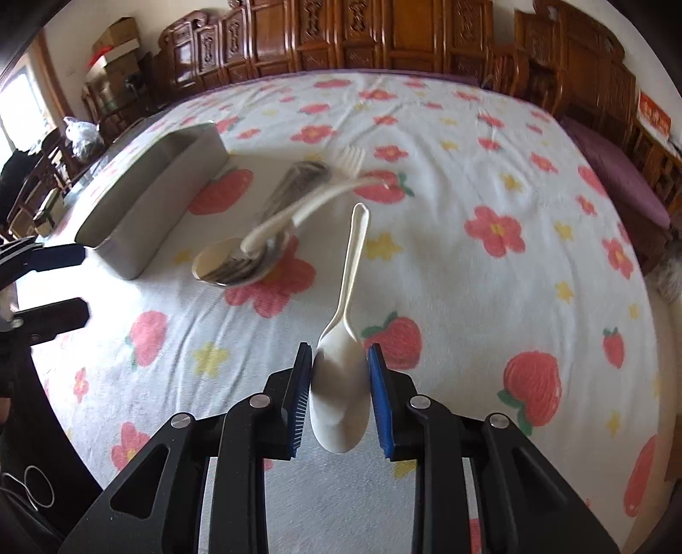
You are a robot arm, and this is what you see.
the surface at (362, 456) depth (from camera): 11.7 centimeters
the surface at (349, 79) depth (from camera): 43.6 centimeters
the surface at (209, 317) depth (from camera): 17.0 centimeters
the surface at (544, 415) depth (from camera): 10.9 centimeters
the surface at (260, 178) depth (from camera): 24.9 centimeters
the surface at (122, 246) depth (from camera): 17.3 centimeters
the surface at (497, 370) observed depth: 13.0 centimeters
Distance (the surface at (349, 79), the surface at (260, 178)): 39.7 centimeters
